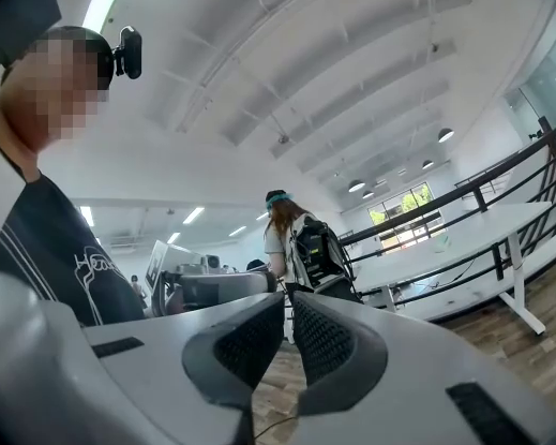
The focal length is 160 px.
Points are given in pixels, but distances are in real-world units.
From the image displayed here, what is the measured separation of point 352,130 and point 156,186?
4.228 meters

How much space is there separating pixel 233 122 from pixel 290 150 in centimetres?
156.9

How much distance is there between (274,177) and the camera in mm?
3761

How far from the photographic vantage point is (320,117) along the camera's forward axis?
285.8 cm

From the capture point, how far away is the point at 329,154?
3.968 meters

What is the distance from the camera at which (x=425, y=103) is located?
8.076 ft

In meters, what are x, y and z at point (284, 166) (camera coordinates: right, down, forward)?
(0.153, -1.426, 3.986)

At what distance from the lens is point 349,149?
12.949 feet

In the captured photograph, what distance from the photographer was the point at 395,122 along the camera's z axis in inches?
123.00

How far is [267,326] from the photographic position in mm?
89

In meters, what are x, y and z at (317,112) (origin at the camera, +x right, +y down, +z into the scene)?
(0.746, -2.165, 2.714)

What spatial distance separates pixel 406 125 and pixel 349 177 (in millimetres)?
2450

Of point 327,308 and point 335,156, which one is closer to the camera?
point 327,308

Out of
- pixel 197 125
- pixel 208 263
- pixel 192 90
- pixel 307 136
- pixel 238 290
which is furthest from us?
pixel 307 136

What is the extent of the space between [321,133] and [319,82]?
4.187ft

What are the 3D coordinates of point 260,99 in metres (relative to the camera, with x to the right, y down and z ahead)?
(-0.305, -1.945, 2.178)

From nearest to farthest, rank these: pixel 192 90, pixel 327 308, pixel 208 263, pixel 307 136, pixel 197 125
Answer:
pixel 327 308 → pixel 208 263 → pixel 192 90 → pixel 197 125 → pixel 307 136

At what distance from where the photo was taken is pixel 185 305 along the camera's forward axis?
0.157 meters

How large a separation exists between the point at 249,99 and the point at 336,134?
2.313 meters

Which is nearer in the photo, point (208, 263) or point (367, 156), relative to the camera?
point (208, 263)

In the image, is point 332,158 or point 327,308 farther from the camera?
point 332,158

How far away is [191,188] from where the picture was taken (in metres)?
2.466

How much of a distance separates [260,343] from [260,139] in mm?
3455
